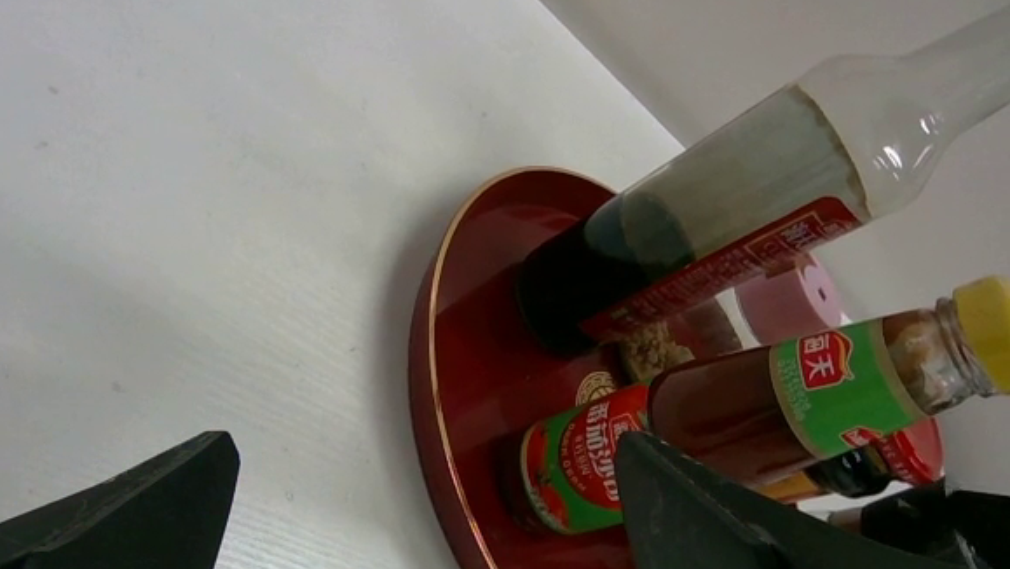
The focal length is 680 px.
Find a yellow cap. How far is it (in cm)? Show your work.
Location: (986, 301)
Opposite edges: (984, 278), (984, 370)
Span in pixels = 370 - 278 = 92 px
Real span ~ 2.6 cm
Distance from the camera = focal length * real span / span in pixels = 680 * 2.6 / 92 = 19.2 cm
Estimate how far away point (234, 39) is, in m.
0.30
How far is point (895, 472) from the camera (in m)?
0.27
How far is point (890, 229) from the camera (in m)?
0.66
